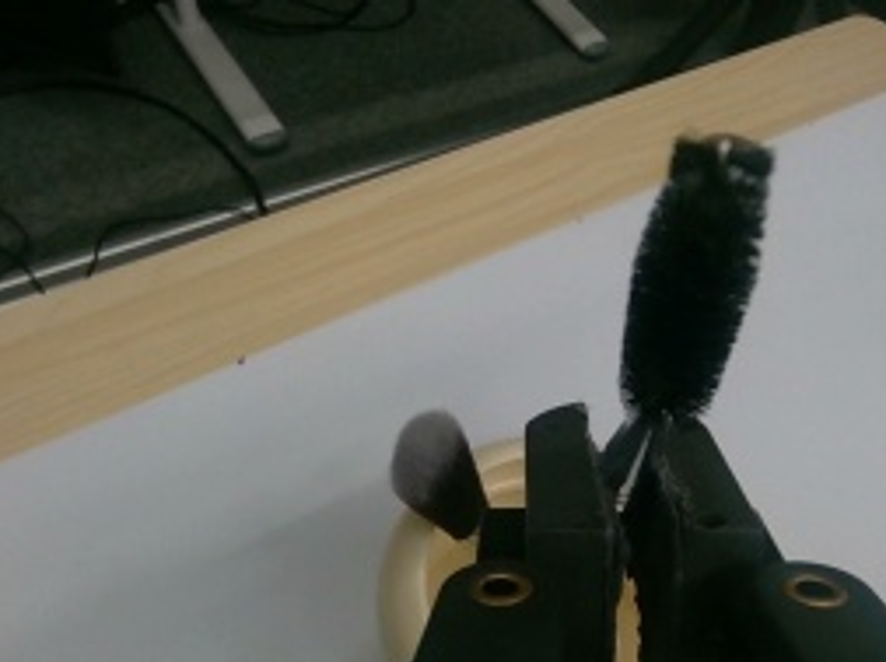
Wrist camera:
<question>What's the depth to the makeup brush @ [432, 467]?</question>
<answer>Approx. 20.1 centimeters.</answer>
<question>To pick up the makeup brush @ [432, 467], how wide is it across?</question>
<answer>Approx. 2.1 centimeters.</answer>
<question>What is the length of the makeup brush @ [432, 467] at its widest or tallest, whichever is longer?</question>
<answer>Approx. 3.6 centimeters.</answer>
